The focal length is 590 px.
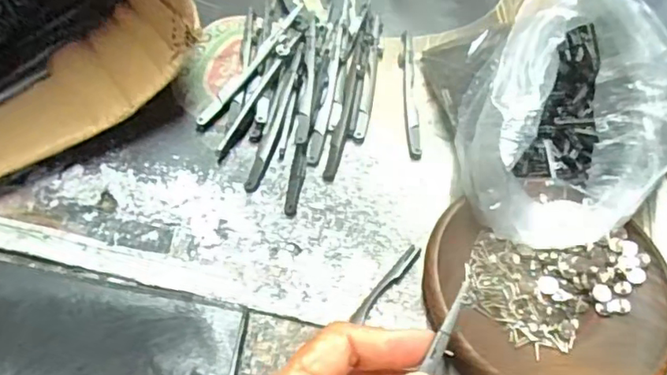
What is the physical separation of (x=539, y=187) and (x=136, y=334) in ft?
0.686

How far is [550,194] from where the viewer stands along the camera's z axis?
30.4 centimetres

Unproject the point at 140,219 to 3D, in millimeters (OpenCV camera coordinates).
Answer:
(-99, 16, 301)

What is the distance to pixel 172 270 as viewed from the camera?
0.937 feet

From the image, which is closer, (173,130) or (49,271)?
(49,271)

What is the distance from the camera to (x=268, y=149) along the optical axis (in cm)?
32.4

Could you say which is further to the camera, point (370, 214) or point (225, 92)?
point (225, 92)

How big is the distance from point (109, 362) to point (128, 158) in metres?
0.114

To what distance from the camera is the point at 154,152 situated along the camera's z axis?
32.4 cm

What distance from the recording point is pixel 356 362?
0.220 meters

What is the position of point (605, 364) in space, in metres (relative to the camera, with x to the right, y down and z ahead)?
(0.120, 0.078, 0.258)

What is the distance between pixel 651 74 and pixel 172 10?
240 mm

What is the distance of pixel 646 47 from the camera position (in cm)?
27.6

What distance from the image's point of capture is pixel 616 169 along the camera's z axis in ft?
0.942

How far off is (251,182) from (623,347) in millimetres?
196

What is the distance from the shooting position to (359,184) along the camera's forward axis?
0.318m

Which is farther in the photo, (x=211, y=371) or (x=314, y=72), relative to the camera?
(x=314, y=72)

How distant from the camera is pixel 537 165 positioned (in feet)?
1.028

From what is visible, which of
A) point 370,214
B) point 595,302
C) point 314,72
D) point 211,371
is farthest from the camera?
point 314,72

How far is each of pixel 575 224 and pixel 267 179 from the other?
0.157 m

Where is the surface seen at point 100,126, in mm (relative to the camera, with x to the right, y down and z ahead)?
(-122, -32, 307)

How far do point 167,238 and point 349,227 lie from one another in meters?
0.093

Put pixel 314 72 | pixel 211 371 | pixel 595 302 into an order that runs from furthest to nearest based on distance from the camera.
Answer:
pixel 314 72
pixel 595 302
pixel 211 371
